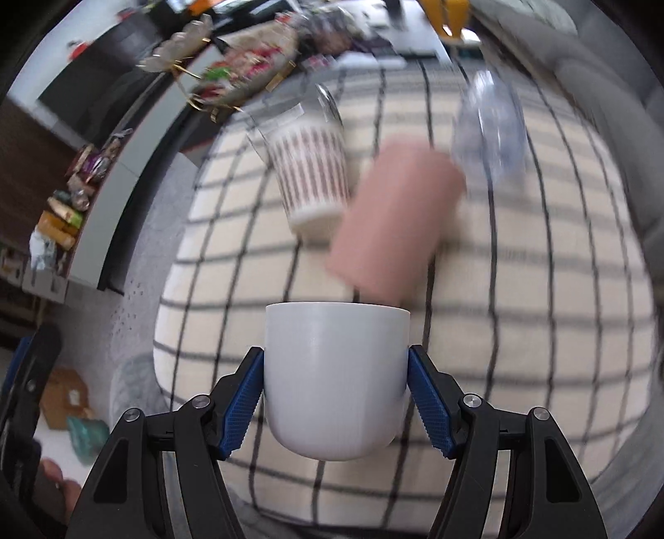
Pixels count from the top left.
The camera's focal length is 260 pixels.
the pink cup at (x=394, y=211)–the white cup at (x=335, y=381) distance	10.3 centimetres
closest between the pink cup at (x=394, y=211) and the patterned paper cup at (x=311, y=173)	The pink cup
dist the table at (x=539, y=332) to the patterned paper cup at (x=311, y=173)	21.6 centimetres
